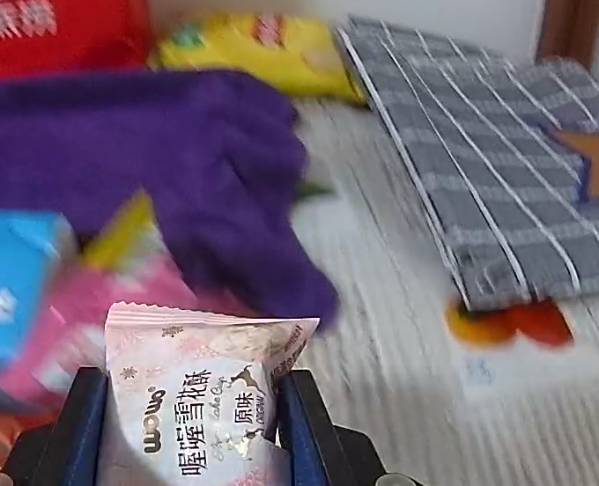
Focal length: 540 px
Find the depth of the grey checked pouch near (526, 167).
373 millimeters, roughly.
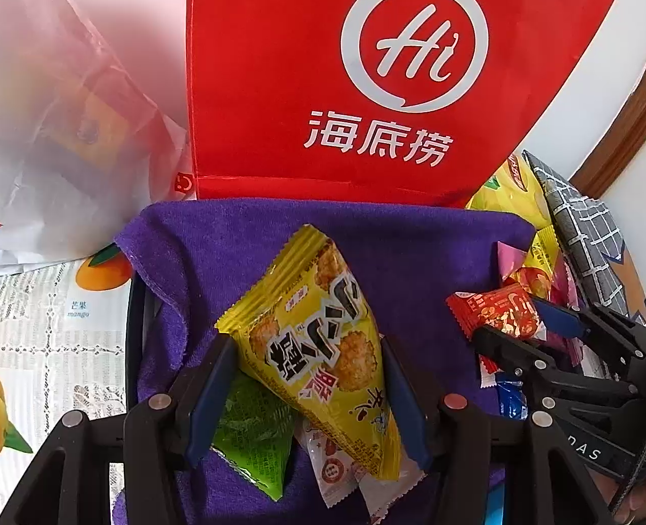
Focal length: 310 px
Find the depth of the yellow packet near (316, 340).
104 millimeters, roughly.
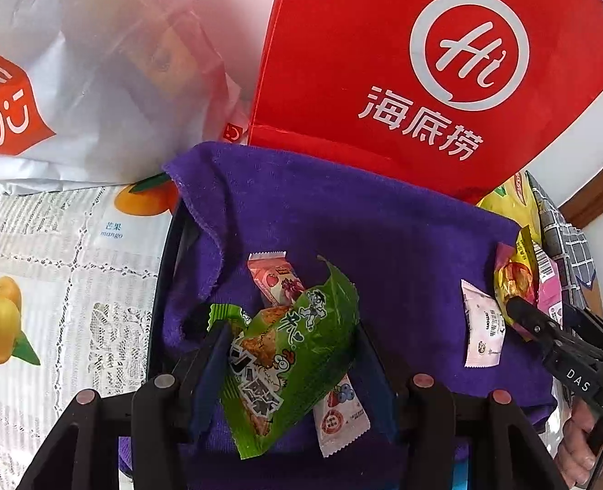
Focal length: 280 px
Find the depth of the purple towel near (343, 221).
207 millimeters, roughly.
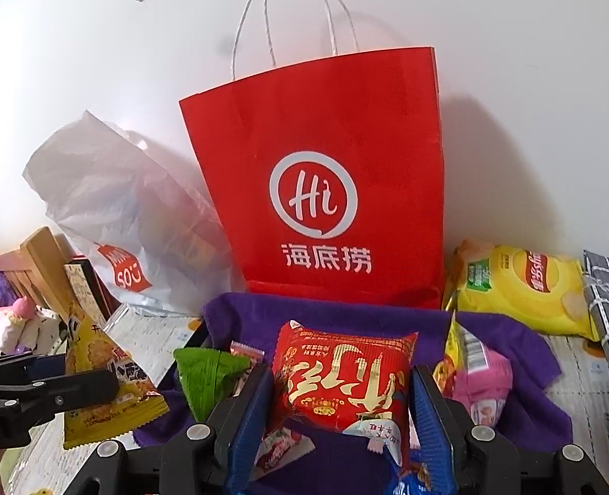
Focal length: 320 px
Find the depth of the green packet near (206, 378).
257 millimeters, roughly.
